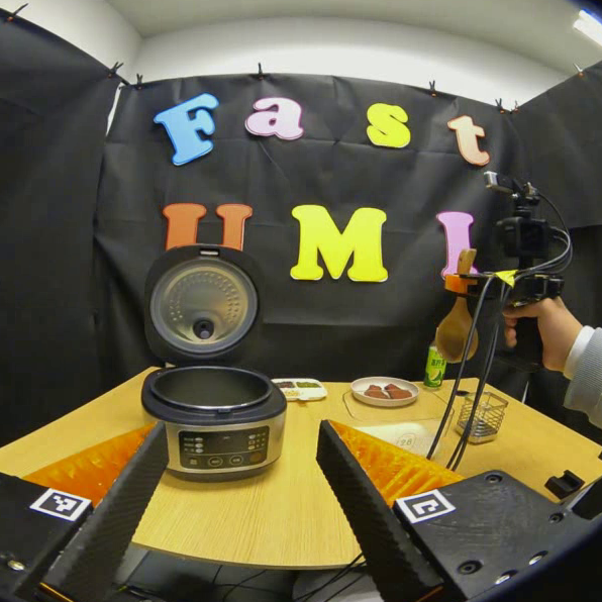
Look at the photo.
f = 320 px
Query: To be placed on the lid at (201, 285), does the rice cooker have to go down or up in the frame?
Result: Up
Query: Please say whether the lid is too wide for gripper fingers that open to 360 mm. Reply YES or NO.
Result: NO
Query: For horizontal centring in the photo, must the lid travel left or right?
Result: Right
